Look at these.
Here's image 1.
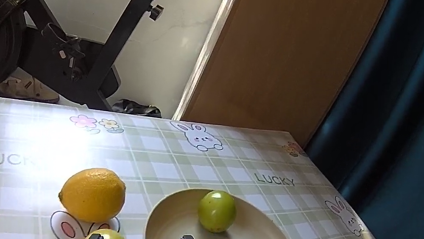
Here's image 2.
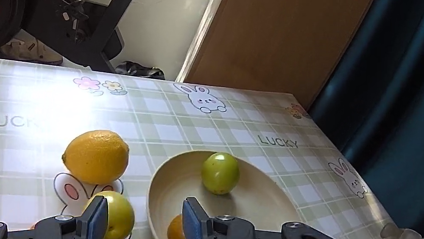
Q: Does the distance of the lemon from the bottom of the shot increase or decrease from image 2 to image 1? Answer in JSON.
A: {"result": "decrease"}
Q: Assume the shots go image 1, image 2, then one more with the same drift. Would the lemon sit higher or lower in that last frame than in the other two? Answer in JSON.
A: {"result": "higher"}
